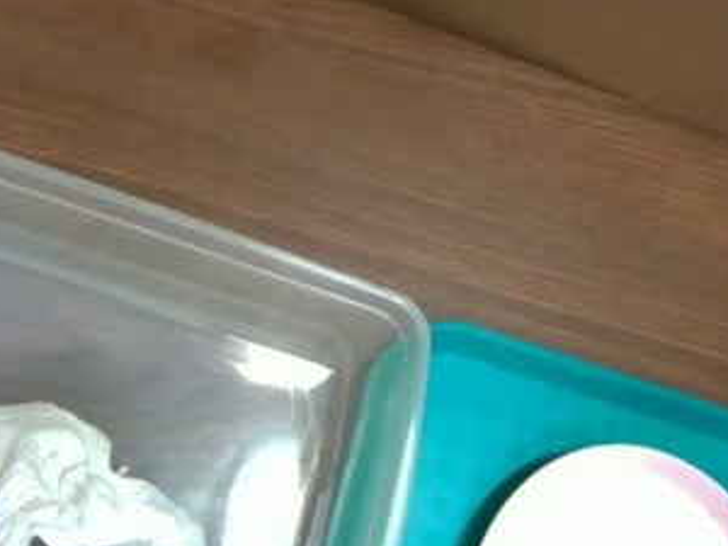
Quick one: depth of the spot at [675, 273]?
About 49.5 centimetres.
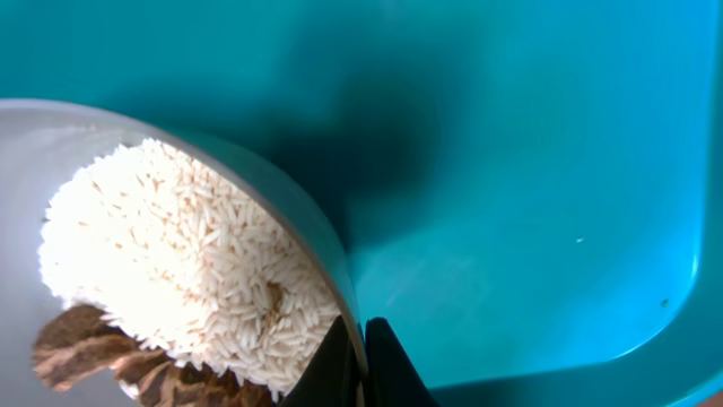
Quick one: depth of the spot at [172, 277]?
About 10.1 centimetres.
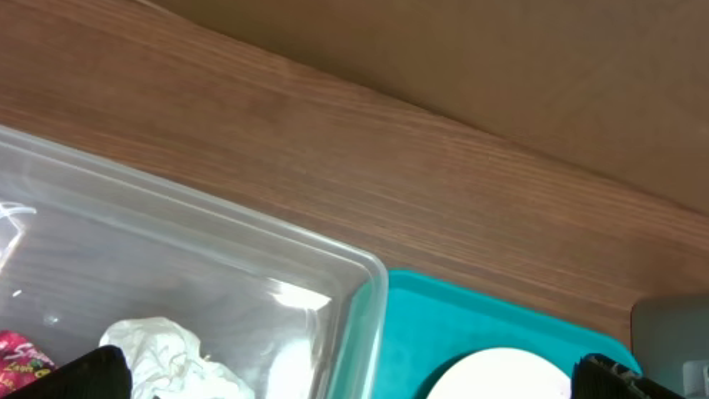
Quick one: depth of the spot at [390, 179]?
About 47.7 centimetres.
